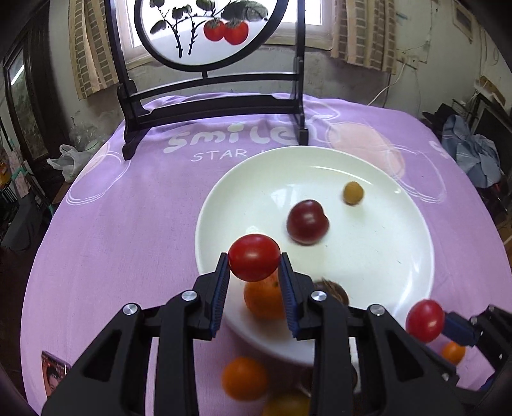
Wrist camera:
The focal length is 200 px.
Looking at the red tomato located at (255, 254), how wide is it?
It measures about 3.0 centimeters.
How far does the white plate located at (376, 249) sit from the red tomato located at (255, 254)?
Roughly 15.7 centimeters in a straight line.
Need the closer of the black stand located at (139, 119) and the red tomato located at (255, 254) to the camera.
Closer: the red tomato
